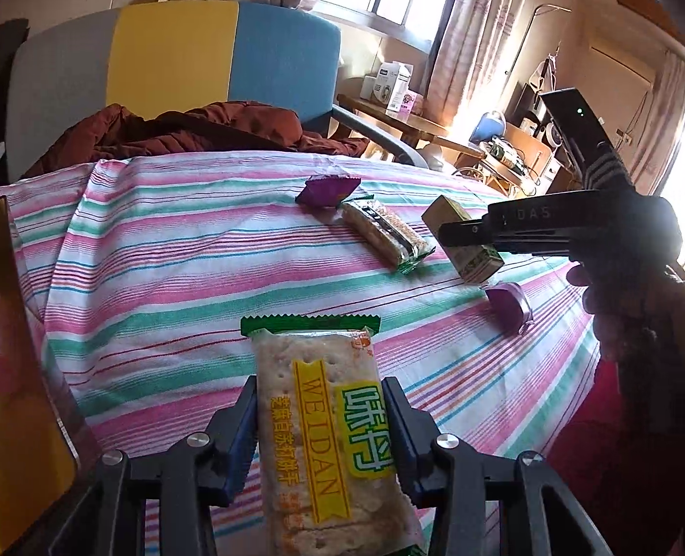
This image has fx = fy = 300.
Operator: How far away from the viewer does the spot at (422, 280) sit? [metres]
Robot: 0.281 metres.
Operator: Does the spot at (546, 217) sit beyond the 0.088 metres mark from the camera?
Robot: Yes.
Operator: Compute the depth of the spot at (469, 129) in camera coordinates. [metres]
Robot: 1.538 metres.
Operator: What's the z-distance of the spot at (520, 364) from the camera? [metres]
Robot: 0.230 metres.
Operator: So is the spot at (381, 185) further from the camera than 1.1 metres, would you say?
Robot: No.
Operator: Answer this for the image: the spot at (435, 95) closer to the camera than the spot at (74, 354)?
Robot: No.
